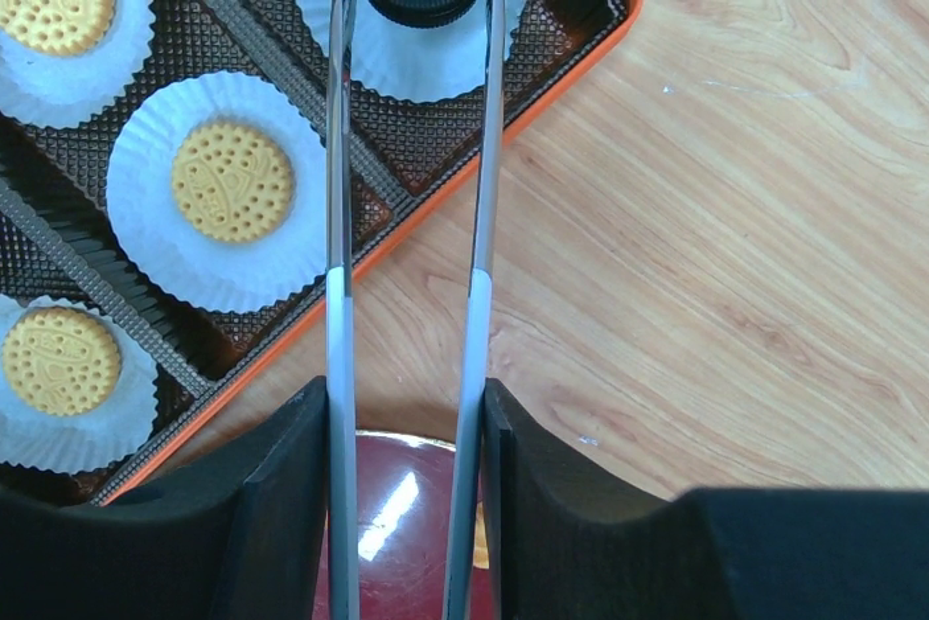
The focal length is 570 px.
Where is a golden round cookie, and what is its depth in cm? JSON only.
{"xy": [60, 356], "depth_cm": 24.2}
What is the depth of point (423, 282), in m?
0.256
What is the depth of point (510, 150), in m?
0.247
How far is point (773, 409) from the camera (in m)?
0.274
